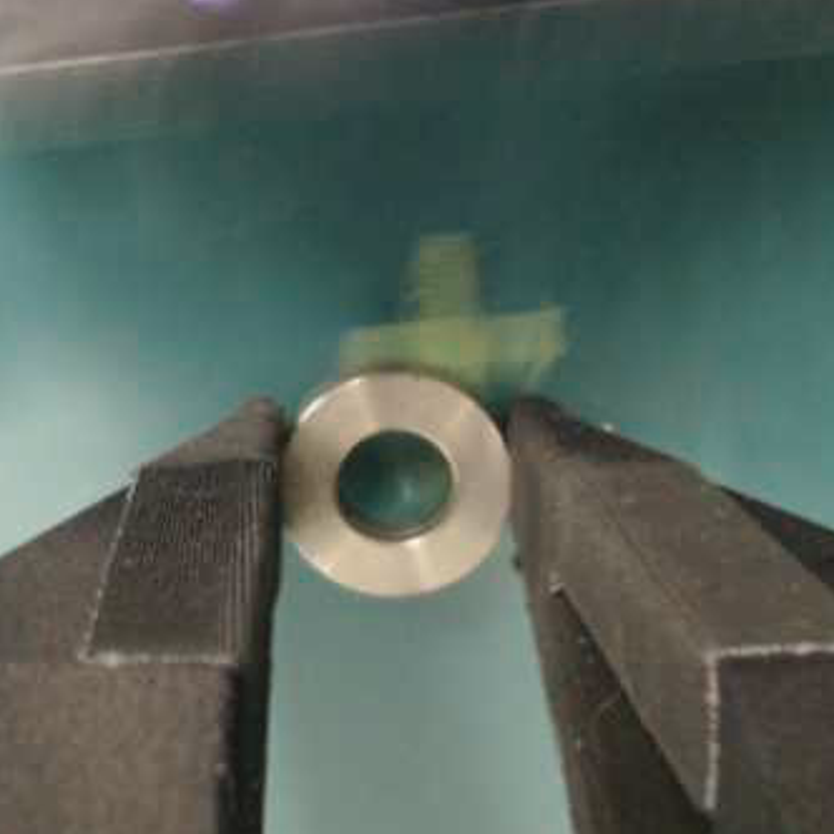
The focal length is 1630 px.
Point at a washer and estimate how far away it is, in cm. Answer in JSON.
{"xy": [368, 405], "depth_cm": 16.9}
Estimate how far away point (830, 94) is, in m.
0.164
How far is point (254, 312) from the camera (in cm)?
17.4
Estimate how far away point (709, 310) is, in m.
0.173
